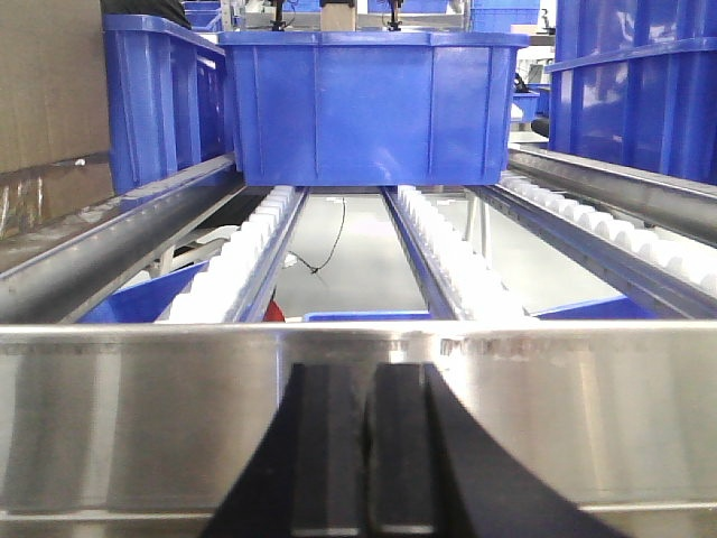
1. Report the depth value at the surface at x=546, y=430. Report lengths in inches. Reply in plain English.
About 7.8 in from the camera.
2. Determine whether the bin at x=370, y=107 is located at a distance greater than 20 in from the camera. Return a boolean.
true
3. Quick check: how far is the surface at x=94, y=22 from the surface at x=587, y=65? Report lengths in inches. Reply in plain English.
It's about 25.9 in.
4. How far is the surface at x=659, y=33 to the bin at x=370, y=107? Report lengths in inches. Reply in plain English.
My estimate is 14.1 in.
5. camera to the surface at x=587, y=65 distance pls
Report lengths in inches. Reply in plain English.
Its depth is about 32.2 in.
